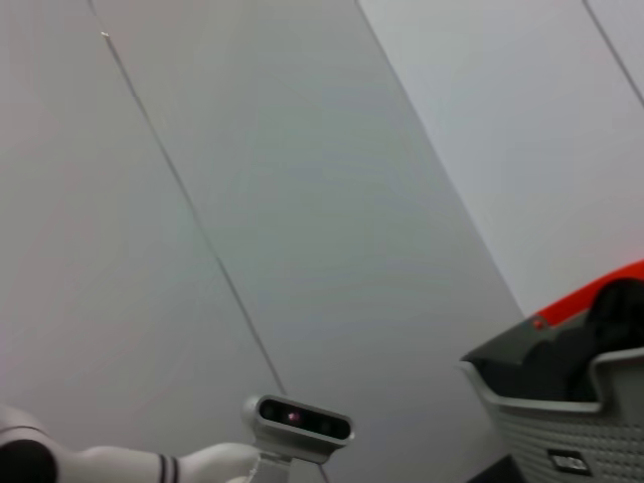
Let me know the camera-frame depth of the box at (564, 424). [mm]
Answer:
469
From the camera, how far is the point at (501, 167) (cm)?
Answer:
87.2
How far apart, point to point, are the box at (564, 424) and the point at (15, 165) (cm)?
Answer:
79.1
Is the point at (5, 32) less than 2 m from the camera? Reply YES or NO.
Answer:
YES
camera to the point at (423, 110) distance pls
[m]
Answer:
0.995
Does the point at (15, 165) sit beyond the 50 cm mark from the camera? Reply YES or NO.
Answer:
YES
